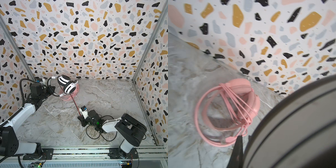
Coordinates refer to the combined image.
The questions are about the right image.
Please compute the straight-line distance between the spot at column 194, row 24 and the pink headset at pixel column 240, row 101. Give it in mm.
Close to 303 mm.

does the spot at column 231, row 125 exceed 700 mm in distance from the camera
No.

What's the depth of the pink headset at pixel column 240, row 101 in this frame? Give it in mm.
That's 306 mm.

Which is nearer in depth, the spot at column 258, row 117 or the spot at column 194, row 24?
I'd say the spot at column 194, row 24.

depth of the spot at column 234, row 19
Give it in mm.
Estimated at 331 mm.

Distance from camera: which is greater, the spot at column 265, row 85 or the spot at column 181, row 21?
That would be the spot at column 265, row 85.

